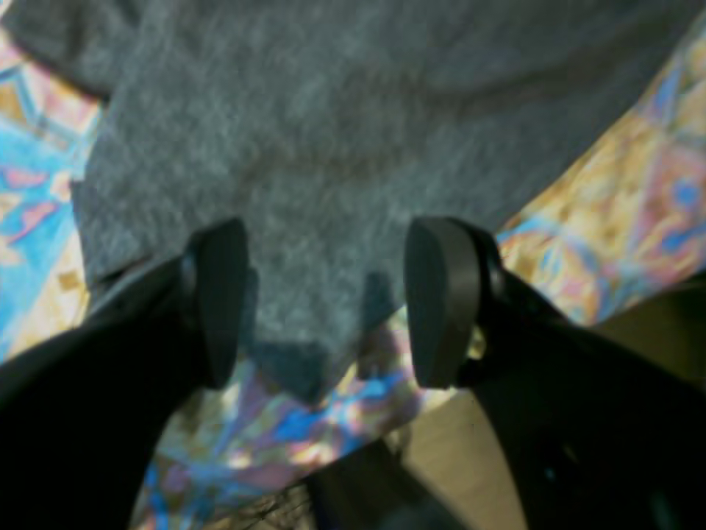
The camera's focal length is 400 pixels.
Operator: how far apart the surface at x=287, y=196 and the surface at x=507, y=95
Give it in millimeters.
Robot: around 144 millimeters
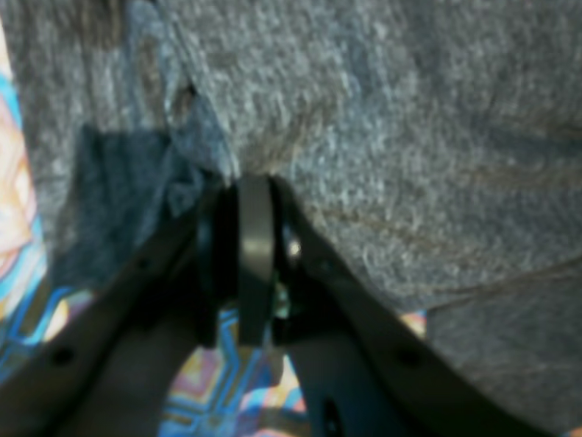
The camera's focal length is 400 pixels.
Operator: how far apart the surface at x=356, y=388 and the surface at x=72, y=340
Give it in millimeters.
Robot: around 49 millimeters
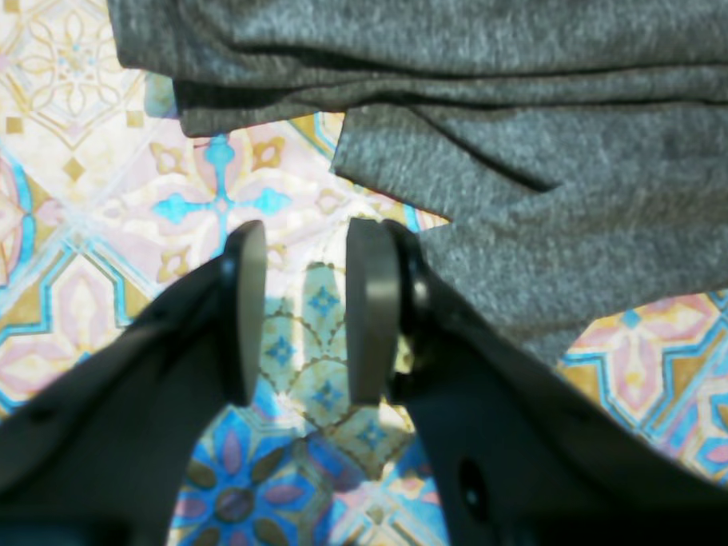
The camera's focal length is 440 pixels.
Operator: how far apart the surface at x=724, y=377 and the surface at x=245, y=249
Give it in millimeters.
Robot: around 245 millimeters
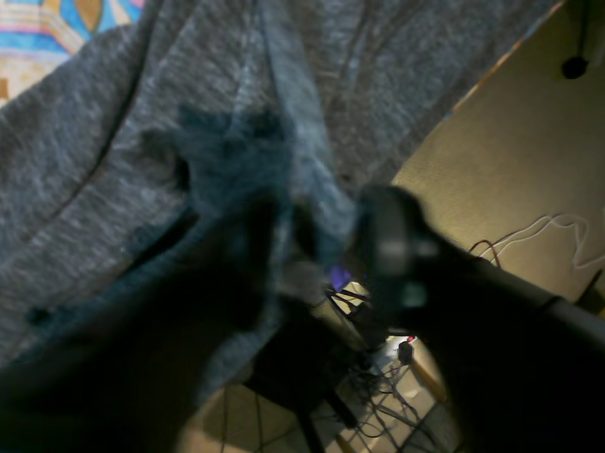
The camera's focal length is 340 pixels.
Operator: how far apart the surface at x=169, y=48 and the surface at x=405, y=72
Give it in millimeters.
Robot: around 102 millimeters
